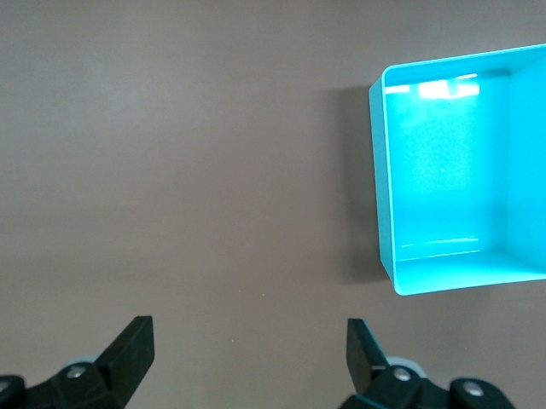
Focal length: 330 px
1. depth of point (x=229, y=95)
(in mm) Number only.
525
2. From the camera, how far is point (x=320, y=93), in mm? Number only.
523
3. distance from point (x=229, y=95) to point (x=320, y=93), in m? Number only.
0.145
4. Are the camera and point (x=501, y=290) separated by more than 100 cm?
No
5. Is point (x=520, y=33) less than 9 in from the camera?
No
